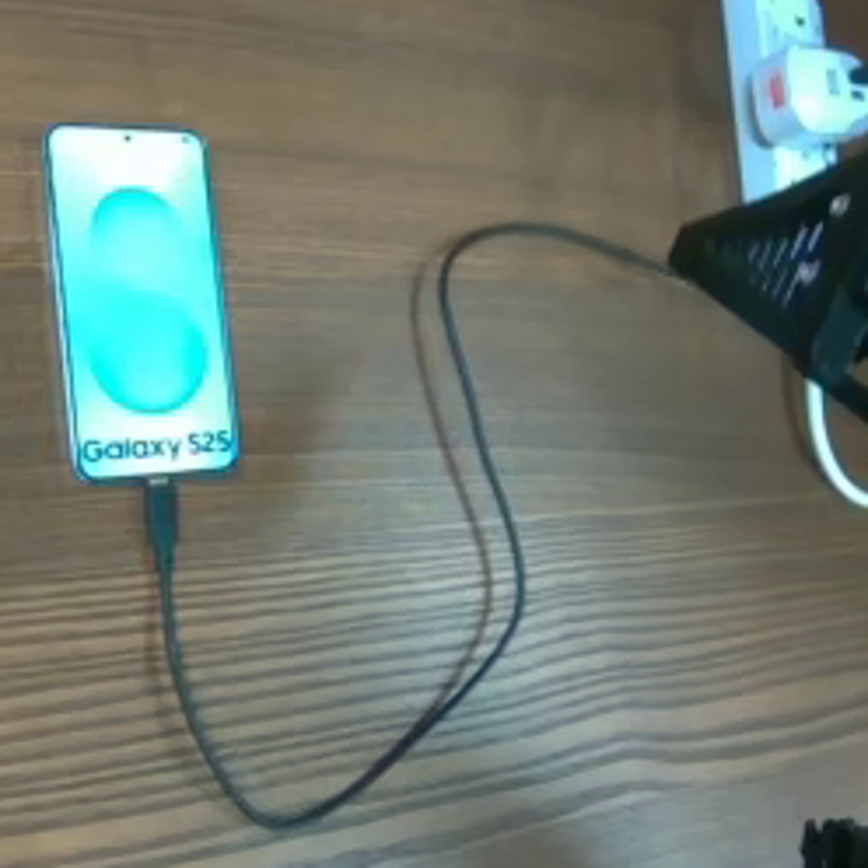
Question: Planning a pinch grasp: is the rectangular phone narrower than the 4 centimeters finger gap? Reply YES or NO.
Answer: NO.

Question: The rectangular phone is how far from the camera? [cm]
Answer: About 46.8 centimeters.

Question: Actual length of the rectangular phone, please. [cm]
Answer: About 14.3 centimeters.

